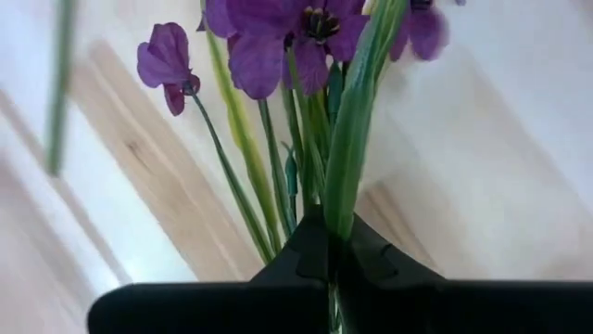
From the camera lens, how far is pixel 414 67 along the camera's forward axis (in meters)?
0.138

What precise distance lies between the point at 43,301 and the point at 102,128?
0.121 metres

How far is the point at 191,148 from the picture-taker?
161 millimetres

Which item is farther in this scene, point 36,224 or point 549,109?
point 36,224

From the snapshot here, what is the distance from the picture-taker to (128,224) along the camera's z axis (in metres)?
0.173

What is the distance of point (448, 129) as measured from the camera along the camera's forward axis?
0.137 m

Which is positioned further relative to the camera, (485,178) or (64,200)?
(64,200)

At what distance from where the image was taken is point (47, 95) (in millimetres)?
175

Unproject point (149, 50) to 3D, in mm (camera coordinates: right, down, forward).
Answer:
(-59, -45, 116)

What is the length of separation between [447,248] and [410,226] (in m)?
0.020

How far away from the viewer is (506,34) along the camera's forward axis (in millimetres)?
130

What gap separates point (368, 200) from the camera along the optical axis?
0.483 ft

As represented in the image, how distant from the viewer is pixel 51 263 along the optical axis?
7.31 inches

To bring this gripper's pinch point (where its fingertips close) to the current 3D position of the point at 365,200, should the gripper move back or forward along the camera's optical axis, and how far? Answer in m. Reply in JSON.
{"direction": "forward", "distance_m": 0.038}

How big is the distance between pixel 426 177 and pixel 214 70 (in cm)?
11.9

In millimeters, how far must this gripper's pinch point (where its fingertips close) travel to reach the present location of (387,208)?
48

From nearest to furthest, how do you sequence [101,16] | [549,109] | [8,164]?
[549,109] < [101,16] < [8,164]

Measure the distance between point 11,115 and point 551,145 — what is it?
0.958 ft

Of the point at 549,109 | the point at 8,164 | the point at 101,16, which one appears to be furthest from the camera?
the point at 8,164

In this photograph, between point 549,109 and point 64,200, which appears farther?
point 64,200

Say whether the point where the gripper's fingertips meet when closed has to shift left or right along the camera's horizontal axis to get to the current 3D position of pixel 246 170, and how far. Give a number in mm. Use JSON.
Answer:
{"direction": "left", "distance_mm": 39}

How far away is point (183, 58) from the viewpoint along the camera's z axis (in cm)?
12.1

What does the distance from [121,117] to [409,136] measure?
0.508 ft

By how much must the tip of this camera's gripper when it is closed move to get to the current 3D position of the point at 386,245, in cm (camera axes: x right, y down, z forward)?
(1.0, 0.1, -3.6)

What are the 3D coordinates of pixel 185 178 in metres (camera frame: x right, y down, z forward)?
(-0.063, 0.006, 0.164)

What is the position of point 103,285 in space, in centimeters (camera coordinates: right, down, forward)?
(-12.0, 7.2, 18.0)

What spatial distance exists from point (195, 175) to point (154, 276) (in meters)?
0.066
